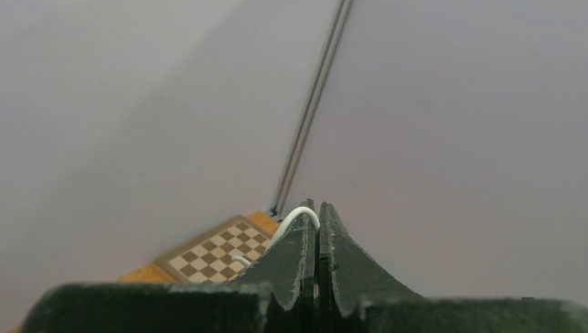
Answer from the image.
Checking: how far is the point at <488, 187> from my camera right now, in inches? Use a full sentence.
Seen from the camera, the point at <488, 187> lies at a depth of 34in.

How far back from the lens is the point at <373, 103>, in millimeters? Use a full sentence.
The point at <373, 103> is at a depth of 989mm.

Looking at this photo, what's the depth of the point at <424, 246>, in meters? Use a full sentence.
From where the picture was taken, the point at <424, 246> is about 1.00m away.

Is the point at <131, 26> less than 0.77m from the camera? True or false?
true

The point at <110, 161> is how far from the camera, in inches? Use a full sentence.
Along the camera's viewing axis, the point at <110, 161> is 27in out.

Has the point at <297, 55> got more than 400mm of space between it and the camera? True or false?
true

